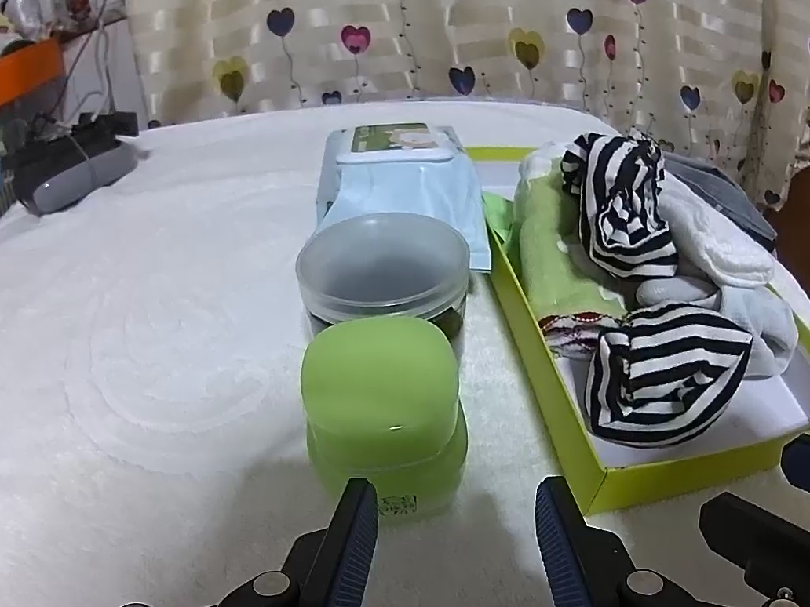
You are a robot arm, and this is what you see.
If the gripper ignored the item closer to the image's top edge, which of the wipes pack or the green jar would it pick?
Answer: the green jar
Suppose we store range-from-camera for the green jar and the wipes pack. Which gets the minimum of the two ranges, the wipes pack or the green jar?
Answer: the green jar
